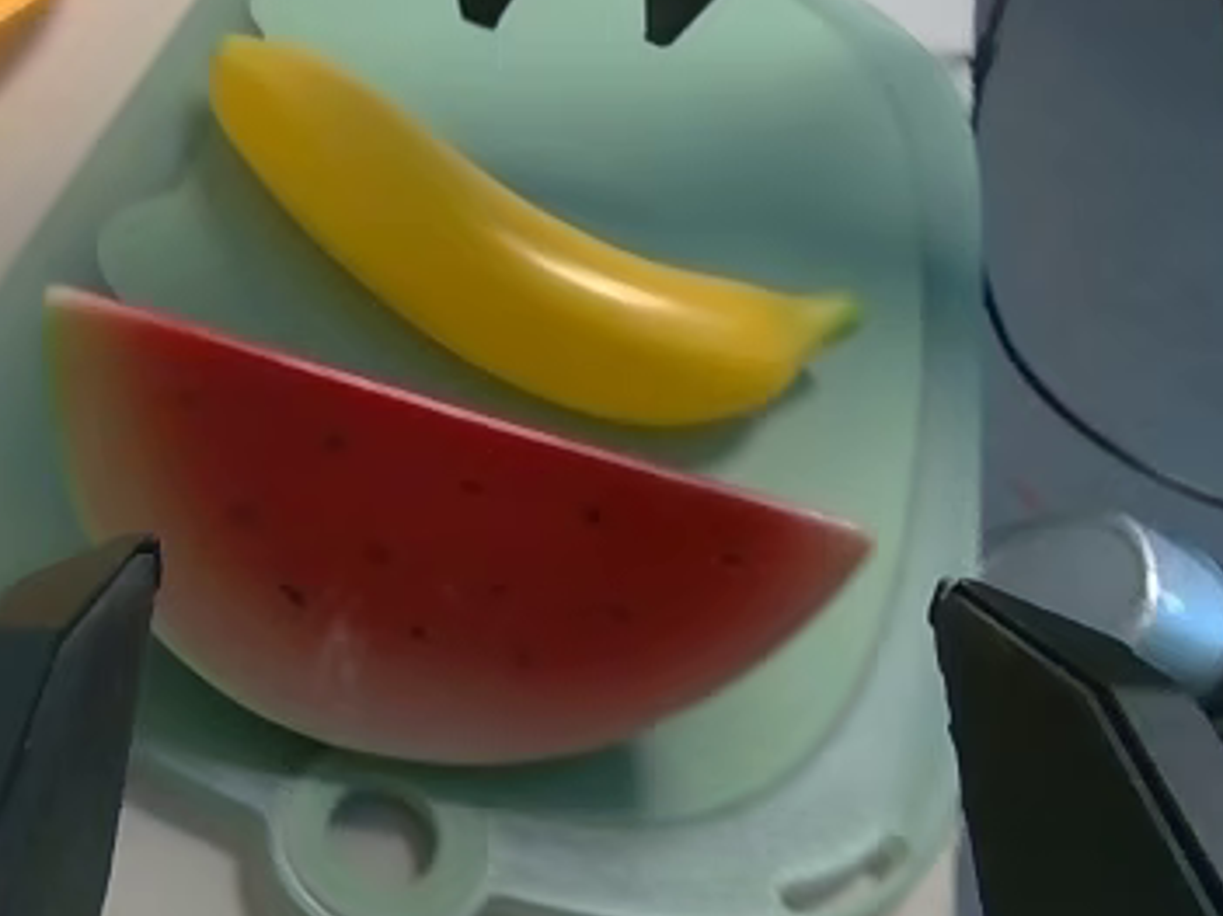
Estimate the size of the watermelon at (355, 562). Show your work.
True span ~ 11.1 cm
Opposite edges: (71, 476), (734, 678)
Apparent span = sqrt((734 - 71)**2 + (678 - 476)**2) = 693 px
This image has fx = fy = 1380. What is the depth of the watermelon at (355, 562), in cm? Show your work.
Depth = focal length * true span / apparent span = 1380 * 11.1 / 693 = 22.1 cm
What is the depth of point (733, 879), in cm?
24.2
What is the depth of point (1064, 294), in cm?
175.1
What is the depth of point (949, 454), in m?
0.32
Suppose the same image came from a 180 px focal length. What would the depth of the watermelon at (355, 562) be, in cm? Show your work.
Depth = focal length * true span / apparent span = 180 * 11.1 / 693 = 2.9 cm
